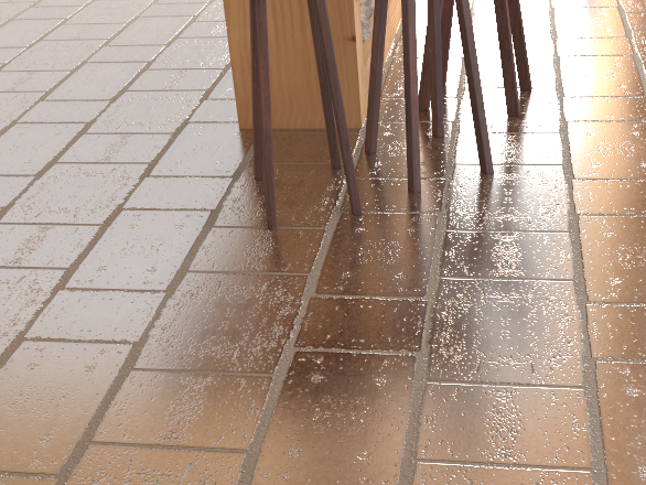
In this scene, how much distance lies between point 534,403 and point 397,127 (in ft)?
6.09

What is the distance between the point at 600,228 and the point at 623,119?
0.95m

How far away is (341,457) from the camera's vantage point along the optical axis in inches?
93.4

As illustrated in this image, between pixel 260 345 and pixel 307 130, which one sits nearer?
pixel 260 345

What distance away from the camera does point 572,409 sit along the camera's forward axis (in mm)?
2452

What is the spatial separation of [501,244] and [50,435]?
59.4 inches

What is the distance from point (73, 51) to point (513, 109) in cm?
258

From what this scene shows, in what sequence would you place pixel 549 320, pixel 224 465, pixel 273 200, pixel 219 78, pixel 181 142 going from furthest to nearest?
pixel 219 78 → pixel 181 142 → pixel 273 200 → pixel 549 320 → pixel 224 465

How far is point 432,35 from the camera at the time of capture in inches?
145

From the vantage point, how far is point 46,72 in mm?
5083

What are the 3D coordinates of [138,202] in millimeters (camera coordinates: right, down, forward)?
(-688, -151, 3665)

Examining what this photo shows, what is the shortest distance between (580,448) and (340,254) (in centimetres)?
113

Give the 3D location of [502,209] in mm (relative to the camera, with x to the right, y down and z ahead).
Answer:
(624, -113, 3386)

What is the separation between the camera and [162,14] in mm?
5872

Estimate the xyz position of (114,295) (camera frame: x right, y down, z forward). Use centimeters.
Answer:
(-65, 17, 310)

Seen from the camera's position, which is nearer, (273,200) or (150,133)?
(273,200)

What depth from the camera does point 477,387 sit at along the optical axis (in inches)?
101

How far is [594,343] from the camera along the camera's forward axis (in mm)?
2680

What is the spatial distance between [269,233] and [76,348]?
0.81m

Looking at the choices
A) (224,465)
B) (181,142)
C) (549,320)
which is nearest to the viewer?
(224,465)

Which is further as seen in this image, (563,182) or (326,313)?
(563,182)

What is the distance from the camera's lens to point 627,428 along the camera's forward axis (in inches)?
93.5

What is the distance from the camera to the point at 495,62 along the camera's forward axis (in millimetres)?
4698
